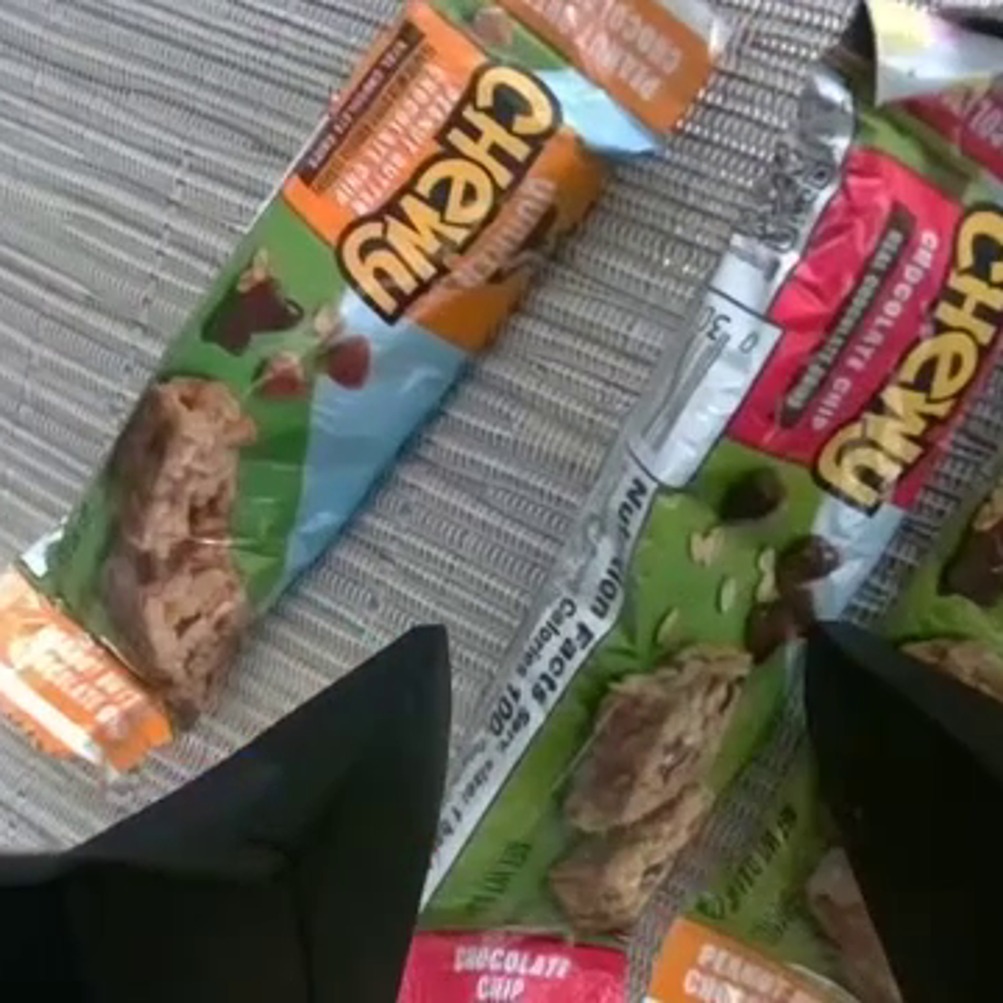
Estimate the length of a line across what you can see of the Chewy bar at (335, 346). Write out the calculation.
Actual span ≈ 3.2 cm
Edges: (230, 262), (424, 418)
Apparent span = sqrt((424 - 230)^2 + (418 - 262)^2) = 249 px
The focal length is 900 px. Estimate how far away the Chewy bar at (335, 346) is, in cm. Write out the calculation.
Depth = focal length * actual span / apparent span = 900 * 3.2 / 249 = 11.6 cm
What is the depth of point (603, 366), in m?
0.12
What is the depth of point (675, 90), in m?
0.10
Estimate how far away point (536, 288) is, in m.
0.12
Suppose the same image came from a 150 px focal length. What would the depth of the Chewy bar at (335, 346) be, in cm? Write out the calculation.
Depth = focal length * actual span / apparent span = 150 * 3.2 / 249 = 1.9 cm
